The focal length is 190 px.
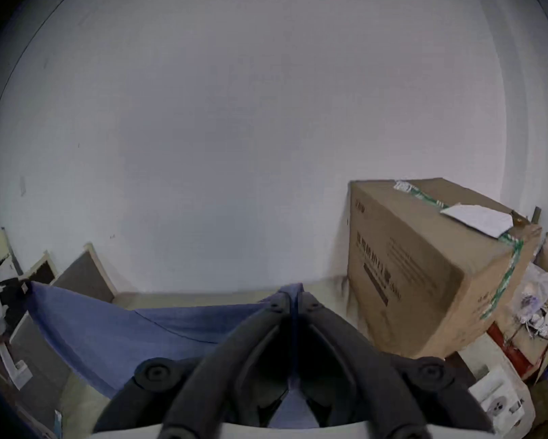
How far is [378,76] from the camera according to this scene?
559mm

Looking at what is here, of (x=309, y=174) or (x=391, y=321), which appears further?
(x=309, y=174)

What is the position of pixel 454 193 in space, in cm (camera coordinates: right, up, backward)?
(70.6, 10.0, -52.9)

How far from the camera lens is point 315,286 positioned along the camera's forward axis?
92.2 centimetres

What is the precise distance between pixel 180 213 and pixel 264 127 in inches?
20.25

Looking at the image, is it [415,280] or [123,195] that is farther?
[123,195]

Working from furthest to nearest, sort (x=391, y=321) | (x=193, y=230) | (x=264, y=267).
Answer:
1. (x=264, y=267)
2. (x=193, y=230)
3. (x=391, y=321)

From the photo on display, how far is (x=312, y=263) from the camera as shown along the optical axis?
92.1cm

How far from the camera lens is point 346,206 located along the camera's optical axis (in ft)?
2.648

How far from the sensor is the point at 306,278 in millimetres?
956

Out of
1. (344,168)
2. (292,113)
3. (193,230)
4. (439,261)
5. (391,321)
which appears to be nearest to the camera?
(439,261)

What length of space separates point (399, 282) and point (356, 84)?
2.384ft

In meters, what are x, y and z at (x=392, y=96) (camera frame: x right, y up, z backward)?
(0.481, 0.517, -0.590)

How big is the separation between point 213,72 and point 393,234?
84.1cm

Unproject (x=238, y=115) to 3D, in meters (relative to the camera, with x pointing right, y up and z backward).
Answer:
(-0.139, 0.388, -0.654)

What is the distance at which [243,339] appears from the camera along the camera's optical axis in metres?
0.068

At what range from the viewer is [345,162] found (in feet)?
2.375

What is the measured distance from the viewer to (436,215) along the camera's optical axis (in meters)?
0.411

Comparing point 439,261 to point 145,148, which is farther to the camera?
point 145,148

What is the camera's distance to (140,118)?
2.069 ft

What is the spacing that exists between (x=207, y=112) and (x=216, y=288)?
33.32 inches

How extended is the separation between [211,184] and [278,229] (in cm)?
34.8

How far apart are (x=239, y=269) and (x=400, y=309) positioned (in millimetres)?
721
